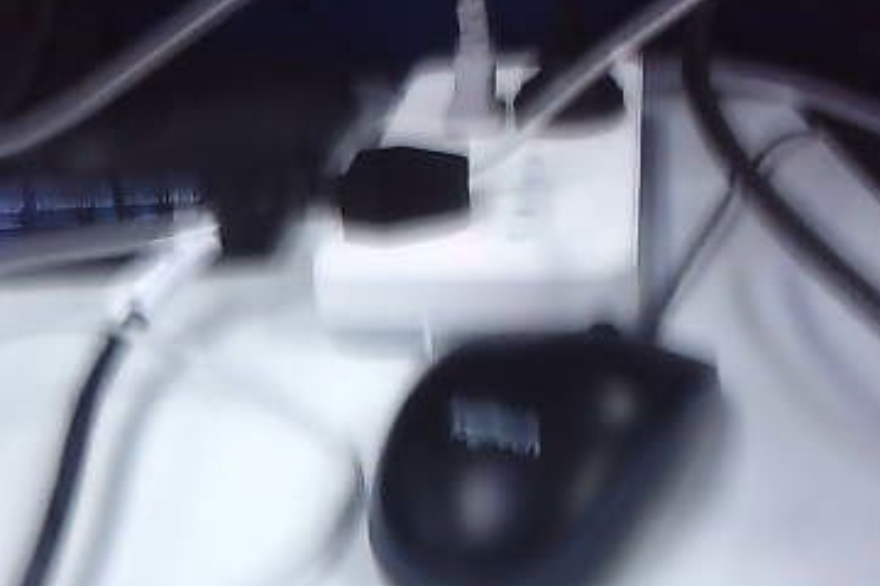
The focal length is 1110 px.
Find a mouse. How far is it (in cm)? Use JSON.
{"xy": [531, 445], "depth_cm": 22.2}
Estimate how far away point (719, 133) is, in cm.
24.5
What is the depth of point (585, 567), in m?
0.217
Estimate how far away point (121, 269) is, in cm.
38.0
